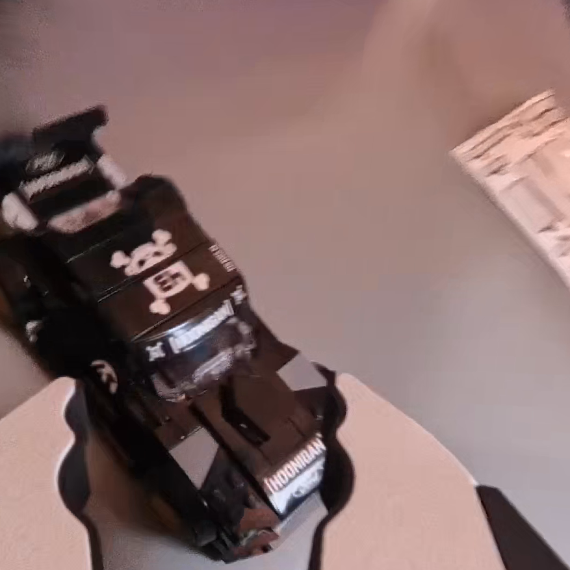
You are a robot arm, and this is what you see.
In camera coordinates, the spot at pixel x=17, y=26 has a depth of 26.2 cm.
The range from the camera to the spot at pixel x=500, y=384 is 26.5 cm.
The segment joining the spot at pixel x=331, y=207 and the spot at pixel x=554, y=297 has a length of 13.5 cm.
